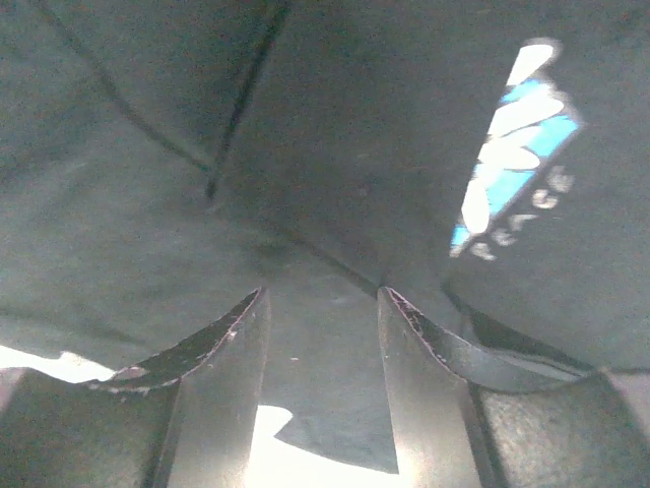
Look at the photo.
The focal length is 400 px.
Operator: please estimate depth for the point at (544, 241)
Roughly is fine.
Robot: 176 mm.
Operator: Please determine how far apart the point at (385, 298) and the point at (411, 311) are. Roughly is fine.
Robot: 16 mm.
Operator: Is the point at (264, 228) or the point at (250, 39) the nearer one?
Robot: The point at (250, 39).
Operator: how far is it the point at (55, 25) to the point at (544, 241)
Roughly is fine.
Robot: 197 mm.
